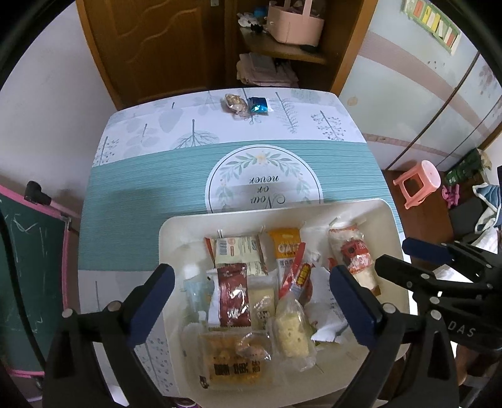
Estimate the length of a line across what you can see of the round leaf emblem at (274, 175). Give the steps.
Real size ~ 19.7 cm
Endpoints: (206, 181), (314, 172)
Size in pixels = sqrt((314 - 206)**2 + (181 - 172)**2) = 108 px
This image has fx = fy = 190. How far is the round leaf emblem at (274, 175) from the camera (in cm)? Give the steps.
Depth = focal length * real size / size in pixels = 190 * 19.7 / 108 = 34.7 cm
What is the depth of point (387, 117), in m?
0.69
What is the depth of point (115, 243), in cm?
27.5
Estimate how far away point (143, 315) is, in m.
0.07
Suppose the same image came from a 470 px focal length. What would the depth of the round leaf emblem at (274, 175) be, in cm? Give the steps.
Depth = focal length * real size / size in pixels = 470 * 19.7 / 108 = 85.7 cm
